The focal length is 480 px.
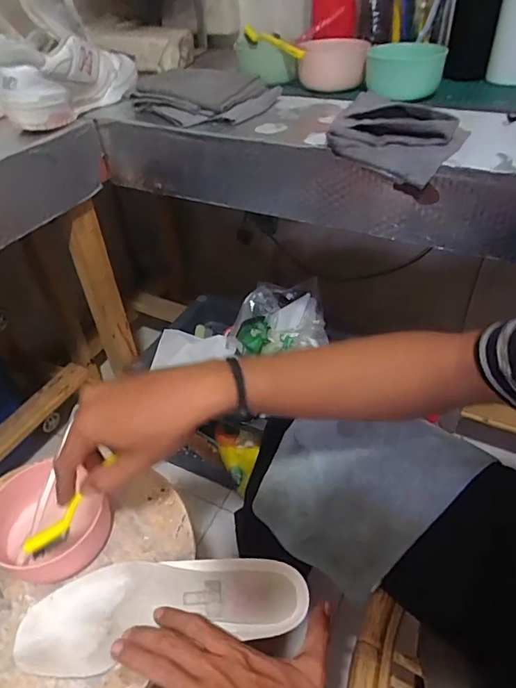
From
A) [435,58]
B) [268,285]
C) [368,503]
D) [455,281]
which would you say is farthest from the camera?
[455,281]

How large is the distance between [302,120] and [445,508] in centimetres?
50.6

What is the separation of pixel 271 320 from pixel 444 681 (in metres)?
0.626

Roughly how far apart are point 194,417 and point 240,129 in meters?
0.440

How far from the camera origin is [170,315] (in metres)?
1.325

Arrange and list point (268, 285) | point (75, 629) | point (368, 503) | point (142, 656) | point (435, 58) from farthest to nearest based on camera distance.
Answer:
point (268, 285) → point (435, 58) → point (368, 503) → point (75, 629) → point (142, 656)

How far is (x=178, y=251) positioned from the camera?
1323mm

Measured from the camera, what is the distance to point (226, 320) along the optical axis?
3.691 ft

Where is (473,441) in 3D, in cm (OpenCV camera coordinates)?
(24.6, 11.2, 54.7)

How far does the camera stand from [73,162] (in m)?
0.703

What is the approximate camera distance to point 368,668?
1.546 feet

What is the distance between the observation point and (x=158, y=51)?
2.898 feet

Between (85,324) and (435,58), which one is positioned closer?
(435,58)

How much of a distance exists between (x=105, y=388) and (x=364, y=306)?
1003 mm

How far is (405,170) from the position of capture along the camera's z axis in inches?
20.47

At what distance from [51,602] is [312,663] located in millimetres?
238

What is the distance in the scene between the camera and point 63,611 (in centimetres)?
43.2

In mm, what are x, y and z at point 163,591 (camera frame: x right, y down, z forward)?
(-87, 227, 439)

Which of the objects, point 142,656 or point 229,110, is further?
point 229,110

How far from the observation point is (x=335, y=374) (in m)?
0.388

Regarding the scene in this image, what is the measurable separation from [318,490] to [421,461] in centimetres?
12.2

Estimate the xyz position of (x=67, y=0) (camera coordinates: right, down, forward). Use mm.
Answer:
(-264, -477, 664)

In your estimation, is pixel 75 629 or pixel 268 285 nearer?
pixel 75 629
